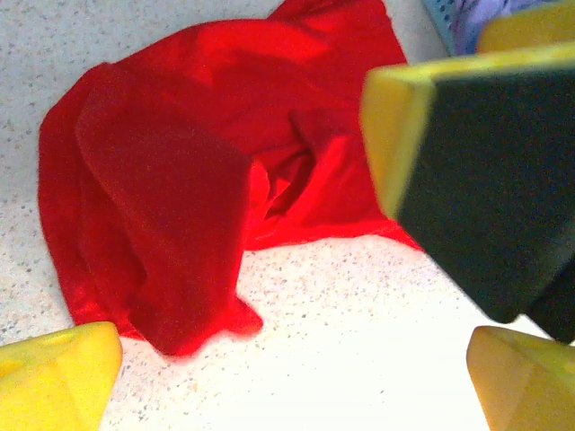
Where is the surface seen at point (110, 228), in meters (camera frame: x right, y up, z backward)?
(-0.131, -0.010, -0.258)

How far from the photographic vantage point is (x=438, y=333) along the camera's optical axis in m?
0.382

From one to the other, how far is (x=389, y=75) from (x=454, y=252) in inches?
1.68

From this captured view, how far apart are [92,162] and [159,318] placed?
120 mm

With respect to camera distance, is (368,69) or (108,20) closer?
(108,20)

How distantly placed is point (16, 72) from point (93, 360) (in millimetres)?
284

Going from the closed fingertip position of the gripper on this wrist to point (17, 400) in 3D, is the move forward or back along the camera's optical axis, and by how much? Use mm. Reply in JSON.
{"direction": "back", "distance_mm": 32}

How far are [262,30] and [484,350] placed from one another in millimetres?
345

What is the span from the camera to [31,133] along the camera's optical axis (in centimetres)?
26.0

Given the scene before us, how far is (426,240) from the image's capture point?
0.274 ft

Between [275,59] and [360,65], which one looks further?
[360,65]

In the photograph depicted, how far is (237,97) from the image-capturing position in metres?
0.331

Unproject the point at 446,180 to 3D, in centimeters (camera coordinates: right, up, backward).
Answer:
(3.3, 0.7, -7.2)

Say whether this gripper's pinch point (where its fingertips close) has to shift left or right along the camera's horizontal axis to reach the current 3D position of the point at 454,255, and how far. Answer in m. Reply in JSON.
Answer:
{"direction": "right", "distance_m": 0.037}

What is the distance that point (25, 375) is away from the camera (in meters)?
0.064

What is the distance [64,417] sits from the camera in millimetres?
73

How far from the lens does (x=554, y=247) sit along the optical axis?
6.2cm

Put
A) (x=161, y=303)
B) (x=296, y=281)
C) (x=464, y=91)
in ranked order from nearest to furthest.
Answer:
(x=464, y=91) → (x=161, y=303) → (x=296, y=281)

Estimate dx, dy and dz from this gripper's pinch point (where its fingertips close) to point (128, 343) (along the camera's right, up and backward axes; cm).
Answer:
(-11.9, -6.0, -16.2)

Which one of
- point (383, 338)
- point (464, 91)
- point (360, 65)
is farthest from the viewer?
point (360, 65)

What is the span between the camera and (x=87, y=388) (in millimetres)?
81

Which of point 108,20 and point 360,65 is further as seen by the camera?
point 360,65

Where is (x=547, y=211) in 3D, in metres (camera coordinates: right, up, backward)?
(0.045, 0.001, -0.060)

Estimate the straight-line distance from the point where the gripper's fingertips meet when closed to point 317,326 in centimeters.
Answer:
24.1

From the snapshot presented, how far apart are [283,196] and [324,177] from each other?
4.9 centimetres

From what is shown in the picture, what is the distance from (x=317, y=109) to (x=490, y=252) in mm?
324

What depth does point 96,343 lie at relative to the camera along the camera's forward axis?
8.4cm
